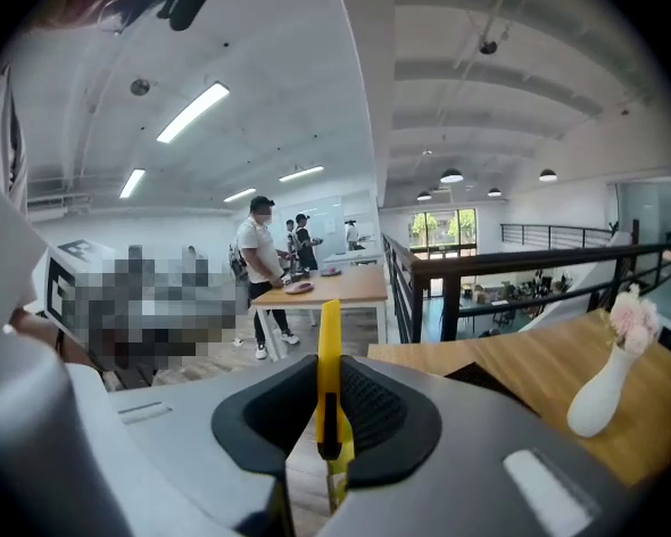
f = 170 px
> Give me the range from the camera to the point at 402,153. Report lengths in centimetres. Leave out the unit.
447.6
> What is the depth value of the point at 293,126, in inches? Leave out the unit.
121.5
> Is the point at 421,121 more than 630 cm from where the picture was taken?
nope
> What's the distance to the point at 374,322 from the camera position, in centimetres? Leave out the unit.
222.5
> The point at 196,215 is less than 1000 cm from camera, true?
yep
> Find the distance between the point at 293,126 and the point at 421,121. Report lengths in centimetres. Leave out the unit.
294.3
